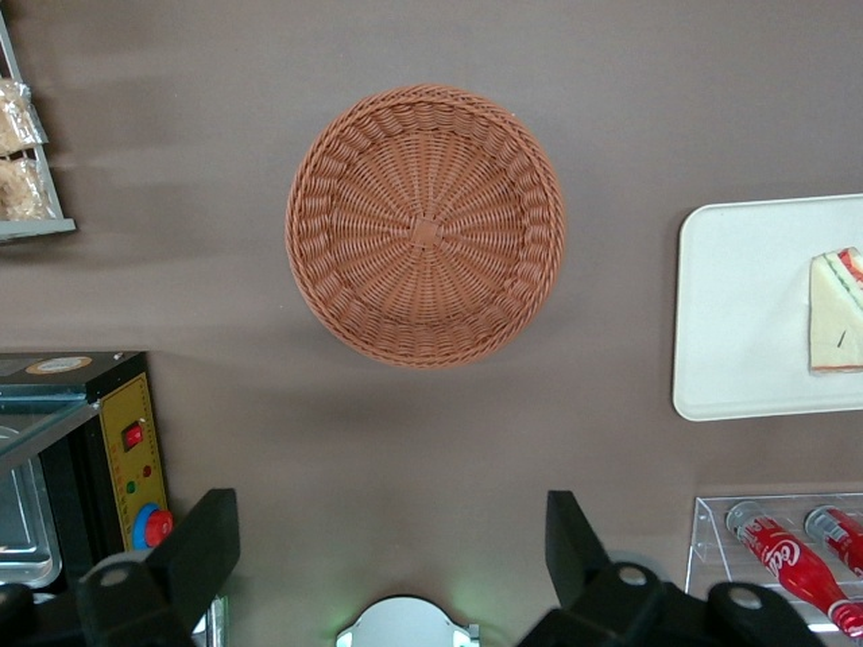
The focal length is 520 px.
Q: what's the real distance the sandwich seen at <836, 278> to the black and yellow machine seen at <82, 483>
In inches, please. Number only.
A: 33.7
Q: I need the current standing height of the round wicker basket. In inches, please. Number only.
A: 2.4
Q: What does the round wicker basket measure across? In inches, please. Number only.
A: 11.4
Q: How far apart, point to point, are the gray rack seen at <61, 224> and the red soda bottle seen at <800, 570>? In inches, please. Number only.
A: 35.6
